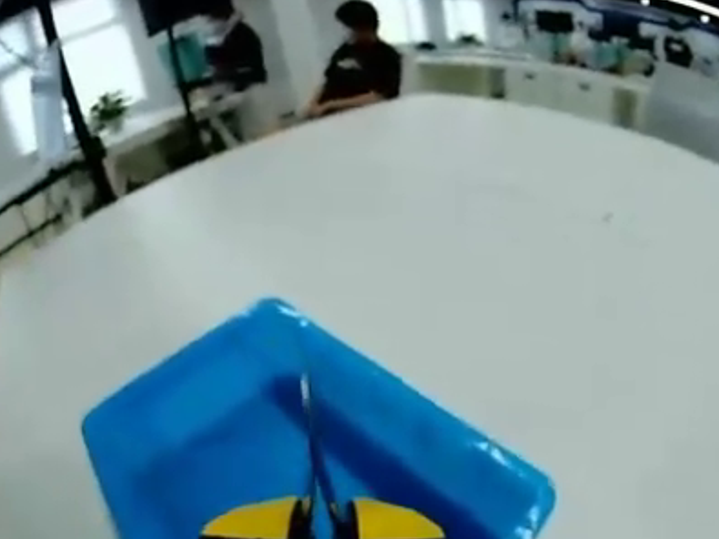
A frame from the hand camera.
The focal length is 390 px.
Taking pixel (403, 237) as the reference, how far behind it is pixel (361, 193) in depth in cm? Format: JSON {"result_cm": 9.6}
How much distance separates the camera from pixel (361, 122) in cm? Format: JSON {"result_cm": 79.0}
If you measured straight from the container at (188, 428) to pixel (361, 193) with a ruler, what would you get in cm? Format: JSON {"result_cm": 33.5}
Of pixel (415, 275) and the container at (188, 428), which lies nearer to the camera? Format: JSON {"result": "container at (188, 428)"}
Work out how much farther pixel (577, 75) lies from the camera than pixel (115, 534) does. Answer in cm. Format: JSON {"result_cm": 177.4}
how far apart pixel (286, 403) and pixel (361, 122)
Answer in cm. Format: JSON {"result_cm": 70.7}
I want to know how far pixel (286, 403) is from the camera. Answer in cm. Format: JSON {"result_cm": 20.3}
